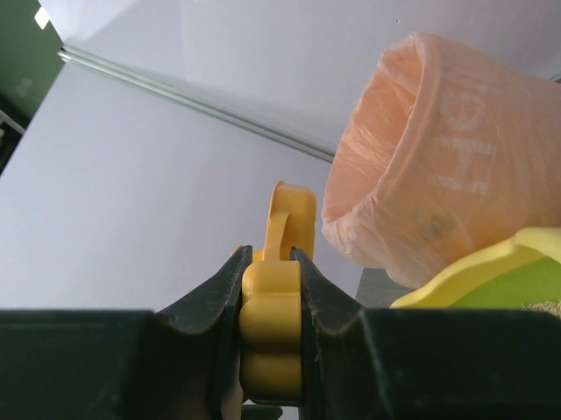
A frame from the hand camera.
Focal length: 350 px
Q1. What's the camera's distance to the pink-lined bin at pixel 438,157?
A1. About 0.30 meters from the camera.

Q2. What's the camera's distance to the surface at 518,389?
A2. About 0.03 meters from the camera.

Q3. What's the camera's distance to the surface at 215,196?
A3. About 0.92 meters from the camera.

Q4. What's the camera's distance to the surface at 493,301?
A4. About 0.39 meters from the camera.

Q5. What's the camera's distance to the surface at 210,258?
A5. About 0.89 meters from the camera.

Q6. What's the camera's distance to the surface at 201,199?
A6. About 0.91 meters from the camera.

